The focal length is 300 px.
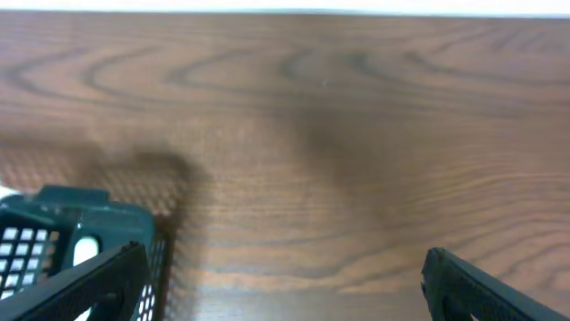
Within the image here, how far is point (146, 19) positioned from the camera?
0.384 m

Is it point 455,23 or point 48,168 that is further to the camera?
point 455,23

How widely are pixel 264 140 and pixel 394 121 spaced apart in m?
0.157

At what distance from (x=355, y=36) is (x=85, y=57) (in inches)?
13.60

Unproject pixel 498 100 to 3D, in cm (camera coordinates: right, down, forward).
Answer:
(26.7, -7.5, 36.7)

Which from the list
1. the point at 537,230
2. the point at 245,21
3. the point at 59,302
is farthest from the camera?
the point at 245,21

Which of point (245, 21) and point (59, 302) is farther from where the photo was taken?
point (245, 21)

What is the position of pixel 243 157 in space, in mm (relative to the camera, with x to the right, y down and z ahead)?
(-47, -3, 335)

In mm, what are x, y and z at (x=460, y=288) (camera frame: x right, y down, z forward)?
(45, 33, 76)

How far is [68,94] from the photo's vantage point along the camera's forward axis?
350 mm

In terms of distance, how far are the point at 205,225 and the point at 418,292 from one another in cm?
23.0

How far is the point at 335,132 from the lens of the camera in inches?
13.68

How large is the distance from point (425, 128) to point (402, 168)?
0.060m

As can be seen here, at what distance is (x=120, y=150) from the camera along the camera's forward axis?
0.332 m

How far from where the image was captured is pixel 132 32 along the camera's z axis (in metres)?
0.378

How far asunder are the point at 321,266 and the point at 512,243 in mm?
209

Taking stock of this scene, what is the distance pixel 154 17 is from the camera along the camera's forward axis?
15.15 inches

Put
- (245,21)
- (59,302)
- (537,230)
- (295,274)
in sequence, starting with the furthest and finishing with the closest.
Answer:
(245,21) → (537,230) → (295,274) → (59,302)

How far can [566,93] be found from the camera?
373mm

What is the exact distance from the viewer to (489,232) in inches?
12.59

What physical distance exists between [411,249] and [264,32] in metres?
0.316

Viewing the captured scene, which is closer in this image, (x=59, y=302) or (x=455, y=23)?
(x=59, y=302)

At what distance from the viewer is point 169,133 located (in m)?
0.341
